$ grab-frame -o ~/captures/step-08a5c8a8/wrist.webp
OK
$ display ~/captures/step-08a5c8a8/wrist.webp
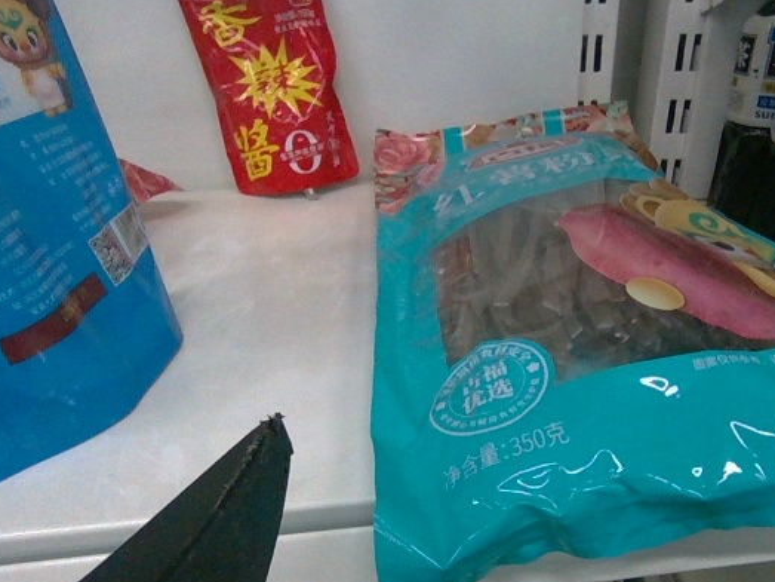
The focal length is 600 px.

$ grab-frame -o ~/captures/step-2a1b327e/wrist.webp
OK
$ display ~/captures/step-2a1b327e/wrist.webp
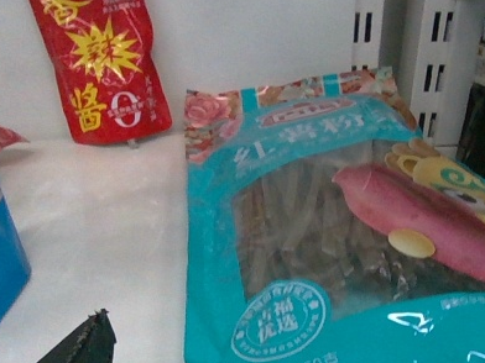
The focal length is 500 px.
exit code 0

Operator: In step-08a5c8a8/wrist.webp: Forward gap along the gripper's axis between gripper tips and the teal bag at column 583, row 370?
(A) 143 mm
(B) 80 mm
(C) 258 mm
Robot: (B)
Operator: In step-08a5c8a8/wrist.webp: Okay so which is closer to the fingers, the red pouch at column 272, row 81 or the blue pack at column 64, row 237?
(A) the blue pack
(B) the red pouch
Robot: (A)
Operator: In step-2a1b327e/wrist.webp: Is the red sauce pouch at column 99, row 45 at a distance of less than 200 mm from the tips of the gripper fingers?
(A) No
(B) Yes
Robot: (A)
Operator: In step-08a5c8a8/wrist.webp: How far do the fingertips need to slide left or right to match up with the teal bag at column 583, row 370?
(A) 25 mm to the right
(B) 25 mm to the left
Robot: (A)
